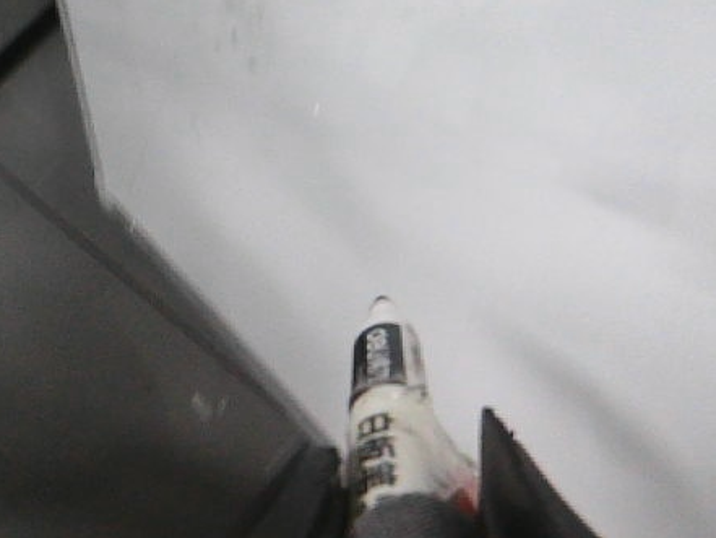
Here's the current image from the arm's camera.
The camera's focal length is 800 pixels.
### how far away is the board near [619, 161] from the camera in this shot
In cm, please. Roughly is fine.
24 cm

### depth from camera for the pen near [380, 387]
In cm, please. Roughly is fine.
13 cm

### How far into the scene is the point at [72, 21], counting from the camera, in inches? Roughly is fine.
27 in

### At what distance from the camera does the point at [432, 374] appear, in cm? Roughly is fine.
38 cm

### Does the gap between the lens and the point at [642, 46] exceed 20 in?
no

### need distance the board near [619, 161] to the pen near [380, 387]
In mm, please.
144 mm

